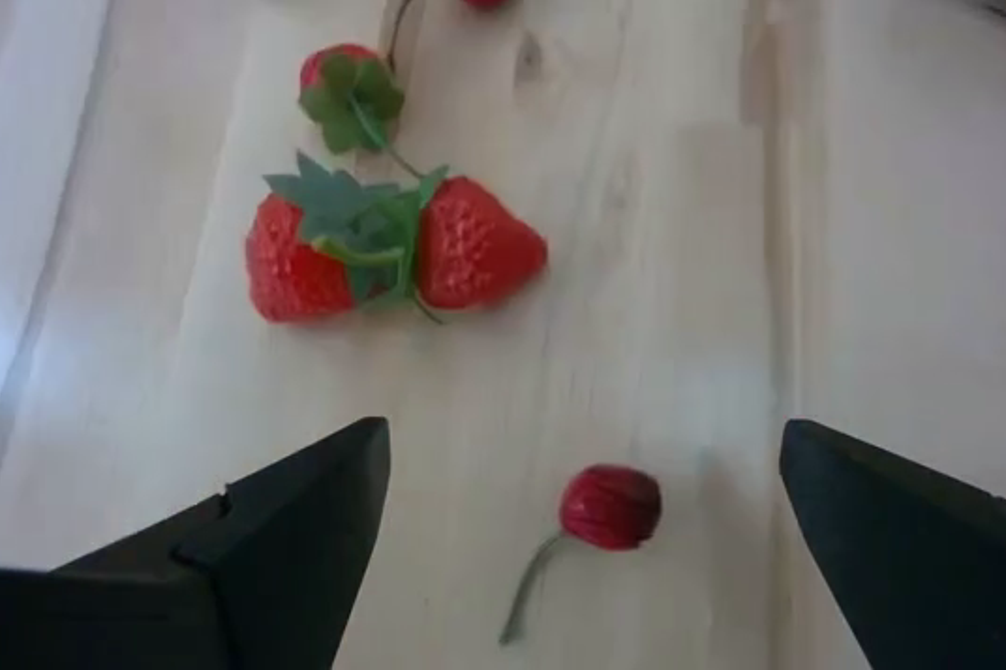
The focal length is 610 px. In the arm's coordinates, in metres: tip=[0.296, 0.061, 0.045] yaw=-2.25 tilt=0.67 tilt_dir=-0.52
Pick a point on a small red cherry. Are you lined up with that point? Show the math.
Small red cherry: pixel (610, 505)
Going straight down, the gripper lands at: (594, 463)
Error right in the image ≈ 0.003 m
Error up in the image ≈ -0.009 m
Image right, in the arm's axes = (cos(yaw), sin(yaw)) = (cos(-2.25), sin(-2.25)) = (-0.628, -0.778)
Image up, in the arm's axes = (-sin(yaw), cos(yaw)) = (0.778, -0.628)
Move = error right × image right + error up × image up = 0.003 × (-0.628, -0.778) + (-0.009) × (0.778, -0.628) = (-0.009, 0.003) m
Goal = tip + move = (0.296, 0.061) + (-0.009, 0.003) = (0.287, 0.064) m
Distance to move = √((-0.009)² + 0.003²) = 0.009 m
Lined up (within 0.02 m)? 0.009 < 0.02, so yes
